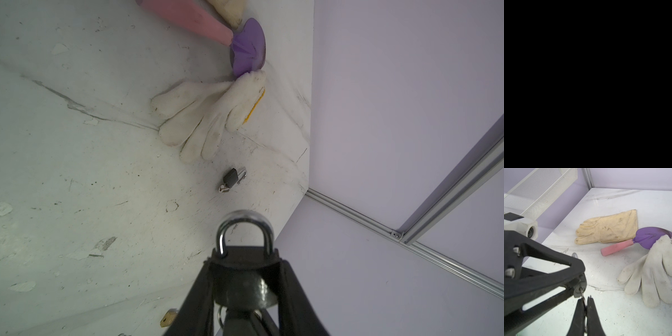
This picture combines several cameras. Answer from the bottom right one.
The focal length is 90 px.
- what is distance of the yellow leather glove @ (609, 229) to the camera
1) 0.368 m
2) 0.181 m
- 1
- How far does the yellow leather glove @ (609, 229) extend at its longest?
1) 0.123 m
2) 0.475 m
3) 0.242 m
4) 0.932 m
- 3
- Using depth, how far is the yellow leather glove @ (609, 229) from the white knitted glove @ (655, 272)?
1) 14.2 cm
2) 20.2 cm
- 2
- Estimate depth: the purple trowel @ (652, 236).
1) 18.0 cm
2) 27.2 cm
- 2
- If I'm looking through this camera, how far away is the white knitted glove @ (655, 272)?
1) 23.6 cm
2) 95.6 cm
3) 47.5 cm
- 1
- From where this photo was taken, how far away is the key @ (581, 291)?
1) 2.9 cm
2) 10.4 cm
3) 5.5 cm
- 2
